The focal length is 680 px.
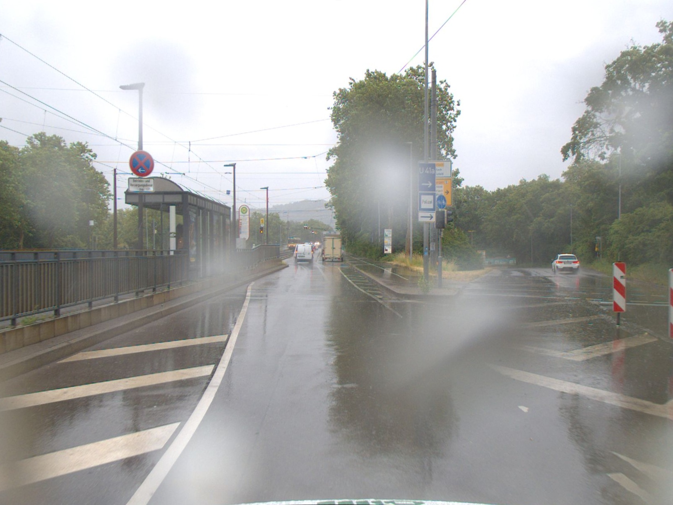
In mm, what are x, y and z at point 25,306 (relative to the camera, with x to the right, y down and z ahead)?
(-4284, 702, 9347)

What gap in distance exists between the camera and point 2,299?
28.5 ft

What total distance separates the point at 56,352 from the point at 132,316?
4.48 m

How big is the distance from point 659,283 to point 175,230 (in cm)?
2308

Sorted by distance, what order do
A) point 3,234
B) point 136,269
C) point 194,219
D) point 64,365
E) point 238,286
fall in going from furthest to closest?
point 3,234 → point 238,286 → point 194,219 → point 136,269 → point 64,365

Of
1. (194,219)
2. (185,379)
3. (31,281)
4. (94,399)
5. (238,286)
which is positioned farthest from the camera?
(238,286)

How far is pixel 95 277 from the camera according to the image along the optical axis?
12.1 m

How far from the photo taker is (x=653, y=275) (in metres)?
32.5

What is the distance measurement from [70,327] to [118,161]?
6.02 meters

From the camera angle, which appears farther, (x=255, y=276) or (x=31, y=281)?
(x=255, y=276)

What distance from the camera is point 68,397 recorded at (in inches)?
273

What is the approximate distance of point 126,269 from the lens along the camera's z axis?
13915mm

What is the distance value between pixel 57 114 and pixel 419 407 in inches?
542

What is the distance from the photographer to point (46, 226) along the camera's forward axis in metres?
78.9

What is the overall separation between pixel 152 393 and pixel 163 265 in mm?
9585

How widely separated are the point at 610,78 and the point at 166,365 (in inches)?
427

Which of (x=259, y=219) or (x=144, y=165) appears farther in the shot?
(x=259, y=219)

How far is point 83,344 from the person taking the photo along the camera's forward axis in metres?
9.96

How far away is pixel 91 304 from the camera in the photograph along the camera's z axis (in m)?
11.9

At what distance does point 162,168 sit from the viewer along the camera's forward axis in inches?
624

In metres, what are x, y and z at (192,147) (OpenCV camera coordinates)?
(-3.38, -2.35, 15.95)

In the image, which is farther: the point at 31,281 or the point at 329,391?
the point at 31,281

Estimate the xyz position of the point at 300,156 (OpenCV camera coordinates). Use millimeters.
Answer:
(-1187, -2958, 22041)
